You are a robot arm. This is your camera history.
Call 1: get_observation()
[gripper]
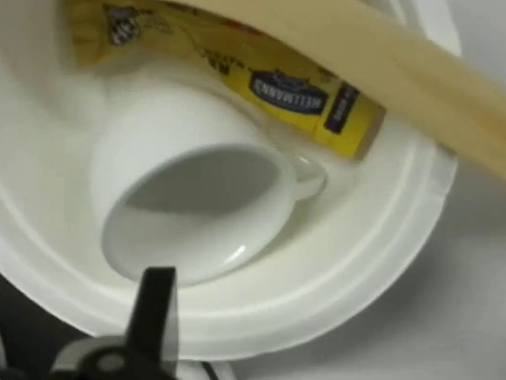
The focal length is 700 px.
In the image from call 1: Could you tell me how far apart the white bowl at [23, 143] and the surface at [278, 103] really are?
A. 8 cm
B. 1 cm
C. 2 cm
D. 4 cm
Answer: A. 8 cm
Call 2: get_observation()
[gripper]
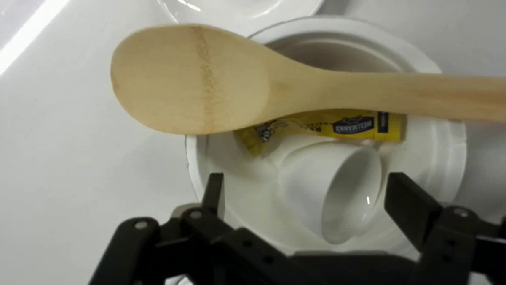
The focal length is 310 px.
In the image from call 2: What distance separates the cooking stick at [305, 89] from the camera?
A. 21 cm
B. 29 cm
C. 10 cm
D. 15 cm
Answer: D. 15 cm
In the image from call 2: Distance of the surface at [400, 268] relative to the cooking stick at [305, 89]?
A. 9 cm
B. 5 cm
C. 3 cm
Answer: A. 9 cm
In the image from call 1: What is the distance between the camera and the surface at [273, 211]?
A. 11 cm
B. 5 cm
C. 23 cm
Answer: C. 23 cm
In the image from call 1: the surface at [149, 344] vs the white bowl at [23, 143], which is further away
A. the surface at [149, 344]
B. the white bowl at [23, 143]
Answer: B. the white bowl at [23, 143]
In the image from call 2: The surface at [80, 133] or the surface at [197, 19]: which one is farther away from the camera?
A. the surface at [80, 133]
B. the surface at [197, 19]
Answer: A. the surface at [80, 133]
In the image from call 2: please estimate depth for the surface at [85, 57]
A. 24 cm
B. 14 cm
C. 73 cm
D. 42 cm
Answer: A. 24 cm
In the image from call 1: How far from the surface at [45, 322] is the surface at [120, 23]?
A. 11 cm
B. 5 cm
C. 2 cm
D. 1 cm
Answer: A. 11 cm
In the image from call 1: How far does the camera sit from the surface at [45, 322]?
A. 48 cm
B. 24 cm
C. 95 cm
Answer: B. 24 cm
